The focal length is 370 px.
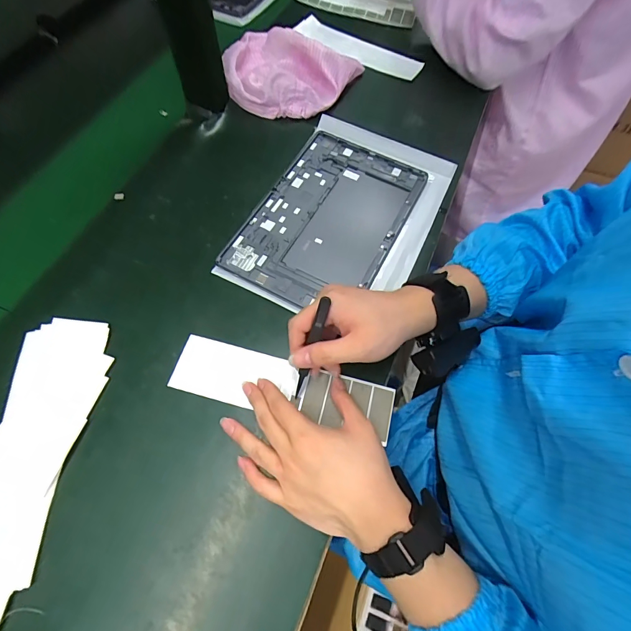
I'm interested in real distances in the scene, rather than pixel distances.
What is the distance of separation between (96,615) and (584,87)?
893mm

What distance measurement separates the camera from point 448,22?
63.1 cm

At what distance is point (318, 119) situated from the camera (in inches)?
20.63

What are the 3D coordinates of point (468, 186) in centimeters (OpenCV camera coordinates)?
(31.5, -26.5, 75.4)

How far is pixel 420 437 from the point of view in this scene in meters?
0.441

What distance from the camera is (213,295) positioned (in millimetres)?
410

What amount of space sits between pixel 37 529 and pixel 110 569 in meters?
0.069

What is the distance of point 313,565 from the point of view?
30.2 centimetres

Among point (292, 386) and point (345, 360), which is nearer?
point (345, 360)

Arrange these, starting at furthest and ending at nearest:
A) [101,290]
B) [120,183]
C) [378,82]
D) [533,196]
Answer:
[533,196] > [378,82] > [120,183] > [101,290]

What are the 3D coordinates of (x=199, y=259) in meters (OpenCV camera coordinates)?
(-0.136, -0.066, 0.427)

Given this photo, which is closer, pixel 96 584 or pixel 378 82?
pixel 96 584

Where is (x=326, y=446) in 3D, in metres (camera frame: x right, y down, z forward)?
(0.009, 0.106, 0.297)

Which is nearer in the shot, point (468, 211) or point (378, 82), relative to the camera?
point (378, 82)

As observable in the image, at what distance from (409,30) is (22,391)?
2.731 feet

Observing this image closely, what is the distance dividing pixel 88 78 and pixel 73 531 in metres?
0.832

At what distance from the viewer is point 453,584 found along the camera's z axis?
0.266 meters

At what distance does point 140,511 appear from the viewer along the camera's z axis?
1.047ft

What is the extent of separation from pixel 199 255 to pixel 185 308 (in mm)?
70

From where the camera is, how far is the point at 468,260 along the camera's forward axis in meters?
0.359

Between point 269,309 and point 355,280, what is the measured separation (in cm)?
10.3

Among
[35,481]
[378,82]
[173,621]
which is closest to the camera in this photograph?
[173,621]

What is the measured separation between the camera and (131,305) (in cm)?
39.7
